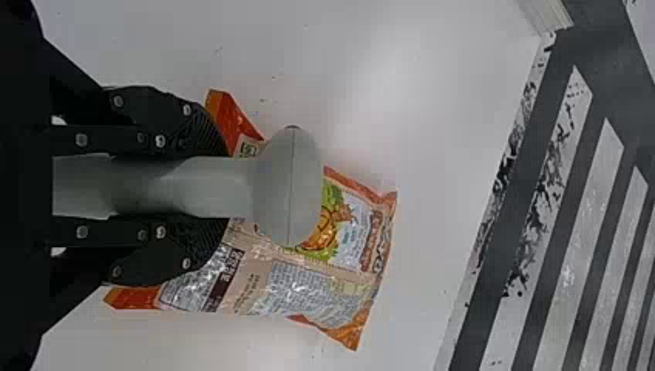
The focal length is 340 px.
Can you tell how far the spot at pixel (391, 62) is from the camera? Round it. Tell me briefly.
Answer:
Relative to the camera, the spot at pixel (391, 62) sits at a depth of 15 inches.
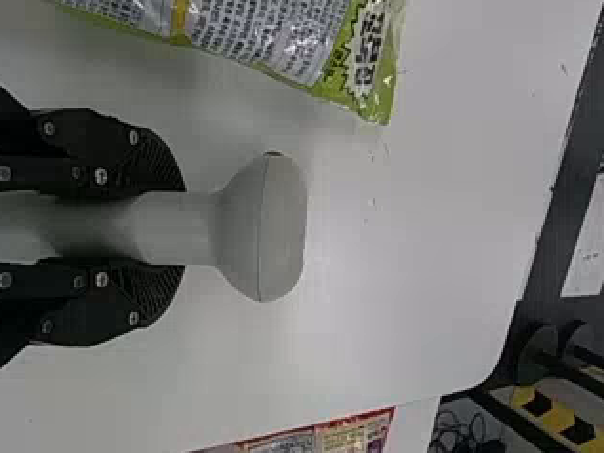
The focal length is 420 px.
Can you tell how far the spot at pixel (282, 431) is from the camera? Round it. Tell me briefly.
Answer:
Relative to the camera, the spot at pixel (282, 431) sits at a depth of 13 inches.
